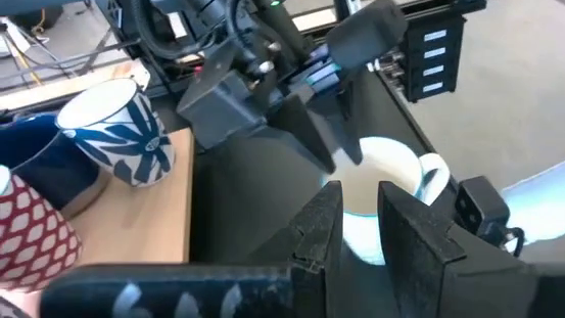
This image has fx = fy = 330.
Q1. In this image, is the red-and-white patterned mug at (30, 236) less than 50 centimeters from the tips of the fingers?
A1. Yes.

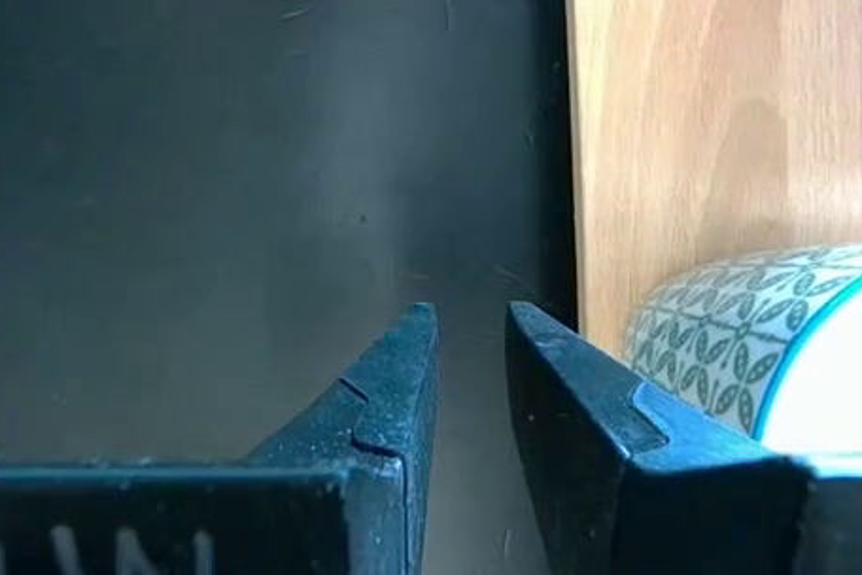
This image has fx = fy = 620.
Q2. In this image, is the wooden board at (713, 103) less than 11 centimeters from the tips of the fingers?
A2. No.

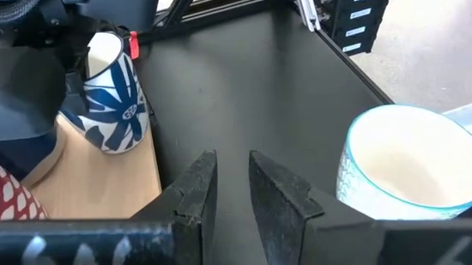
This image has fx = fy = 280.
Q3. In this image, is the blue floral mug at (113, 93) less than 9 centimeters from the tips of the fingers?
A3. No.

